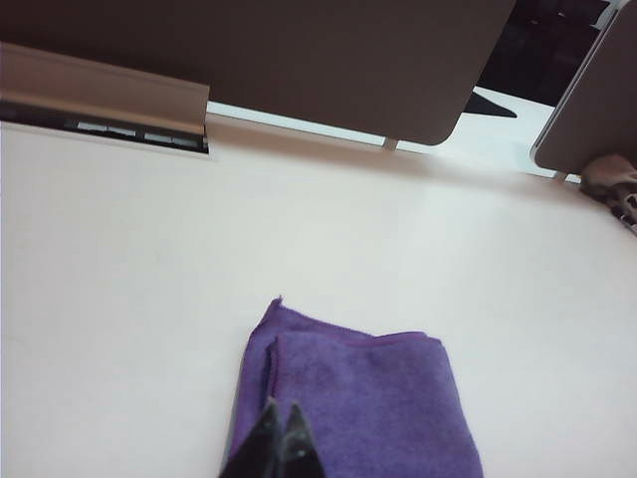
How far from the camera would you say the cloth at pixel (358, 399) is? [cm] Tell me briefly.
Looks like 30.8 cm.

How far back from the lens is the spot at (571, 300)? [cm] Tell me briefly.
Maybe 53.5 cm.

What's the distance between the cloth at pixel (358, 399) and the spot at (584, 237)? [cm] Tell me briefly.
Close to 57.1 cm.

Estimate the true distance between the spot at (359, 167) and the spot at (582, 307). [cm] Tell me briefly.
About 34.3 cm, straight-line.

Is the spot at (584, 237) located more distant from the camera compared to the spot at (399, 333)? Yes or no?
Yes

Compare the depth of the spot at (582, 307) and the spot at (359, 167); which is closer to the camera? Tell me briefly.
The spot at (582, 307) sits closer.

